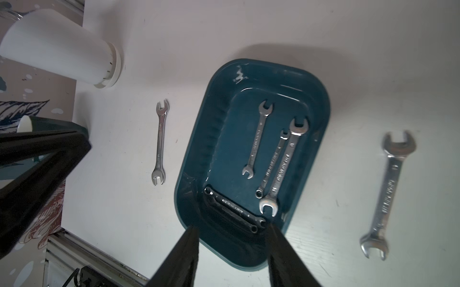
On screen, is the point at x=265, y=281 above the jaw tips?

No

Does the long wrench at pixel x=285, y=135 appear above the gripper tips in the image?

Yes

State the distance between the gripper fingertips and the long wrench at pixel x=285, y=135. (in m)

Roughly 0.186 m

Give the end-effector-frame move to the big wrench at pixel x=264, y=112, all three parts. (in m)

0.055 m right, 0.012 m up, 0.195 m forward

